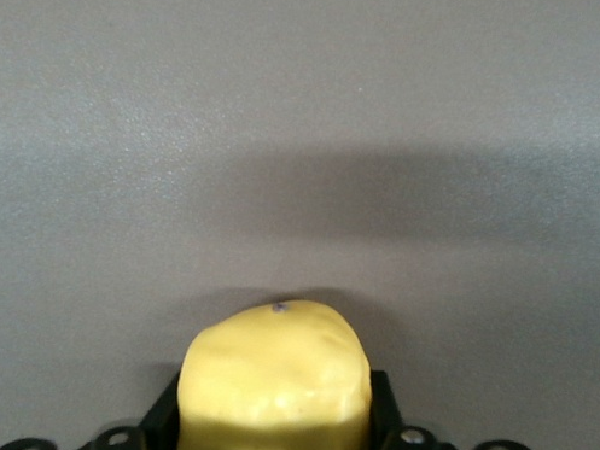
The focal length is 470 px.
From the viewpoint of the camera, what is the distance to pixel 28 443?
109mm

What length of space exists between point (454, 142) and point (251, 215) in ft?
0.226

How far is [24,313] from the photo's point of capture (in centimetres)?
16.3

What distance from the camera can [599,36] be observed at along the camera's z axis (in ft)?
0.476

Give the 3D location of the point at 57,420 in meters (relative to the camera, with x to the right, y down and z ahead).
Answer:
(-0.087, 0.070, 0.166)

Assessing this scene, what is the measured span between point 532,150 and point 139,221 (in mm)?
131

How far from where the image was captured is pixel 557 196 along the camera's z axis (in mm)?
150

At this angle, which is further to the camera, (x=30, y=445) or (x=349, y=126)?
(x=349, y=126)

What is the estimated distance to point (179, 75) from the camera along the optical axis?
0.497 ft

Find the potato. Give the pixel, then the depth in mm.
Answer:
[271, 391], 123 mm

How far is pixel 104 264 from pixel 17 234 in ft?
0.103

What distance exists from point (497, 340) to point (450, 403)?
2.7 cm

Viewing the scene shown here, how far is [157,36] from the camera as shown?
0.495 feet

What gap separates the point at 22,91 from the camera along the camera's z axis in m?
0.156

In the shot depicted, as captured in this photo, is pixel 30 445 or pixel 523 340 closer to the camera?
pixel 30 445

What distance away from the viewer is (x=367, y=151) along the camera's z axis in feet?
0.488

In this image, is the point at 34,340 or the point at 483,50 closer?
the point at 483,50

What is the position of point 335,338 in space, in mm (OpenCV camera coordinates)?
(10, 33, 135)
